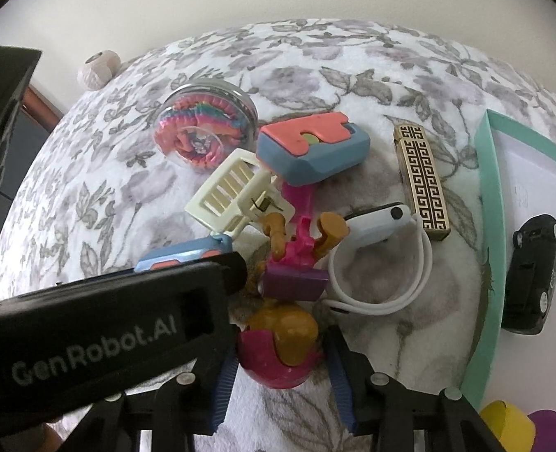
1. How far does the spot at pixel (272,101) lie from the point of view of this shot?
About 0.210 m.
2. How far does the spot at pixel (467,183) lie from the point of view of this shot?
About 0.136 m.
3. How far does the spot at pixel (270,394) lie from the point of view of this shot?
About 0.113 m.
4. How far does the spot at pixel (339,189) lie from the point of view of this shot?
About 0.156 m.
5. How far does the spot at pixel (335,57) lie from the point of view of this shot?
About 0.226 m.
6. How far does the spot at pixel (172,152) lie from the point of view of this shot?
About 0.168 m.
